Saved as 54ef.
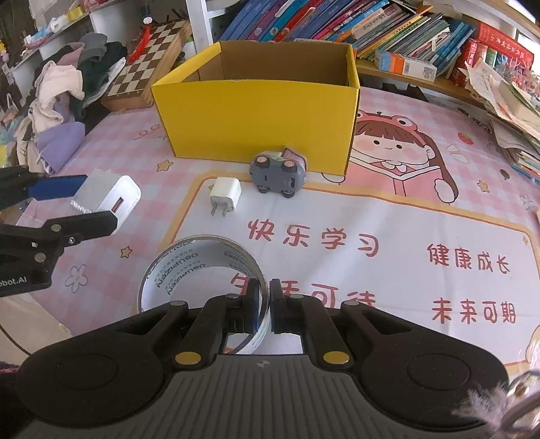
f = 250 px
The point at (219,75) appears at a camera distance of 40.4 cm.
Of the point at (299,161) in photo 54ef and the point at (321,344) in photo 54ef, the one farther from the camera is the point at (299,161) in photo 54ef.
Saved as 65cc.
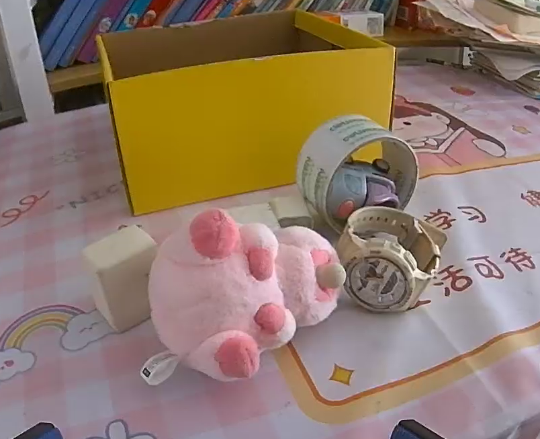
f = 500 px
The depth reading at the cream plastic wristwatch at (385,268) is 29.3 cm.
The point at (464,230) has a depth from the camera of 37.8 cm.
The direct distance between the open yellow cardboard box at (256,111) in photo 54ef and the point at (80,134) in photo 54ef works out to 40.3 cm.
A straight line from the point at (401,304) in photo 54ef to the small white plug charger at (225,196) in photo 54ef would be 20.4 cm long.
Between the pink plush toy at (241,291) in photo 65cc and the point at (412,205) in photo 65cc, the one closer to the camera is the pink plush toy at (241,291) in photo 65cc.
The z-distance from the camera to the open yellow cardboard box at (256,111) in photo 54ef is 25.1 cm.
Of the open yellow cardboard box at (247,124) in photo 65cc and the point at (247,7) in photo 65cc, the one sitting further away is the point at (247,7) in photo 65cc.
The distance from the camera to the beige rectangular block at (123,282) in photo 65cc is 28.0 cm.
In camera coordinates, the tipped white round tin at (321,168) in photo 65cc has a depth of 34.2 cm.
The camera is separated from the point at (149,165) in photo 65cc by 38.4 cm.
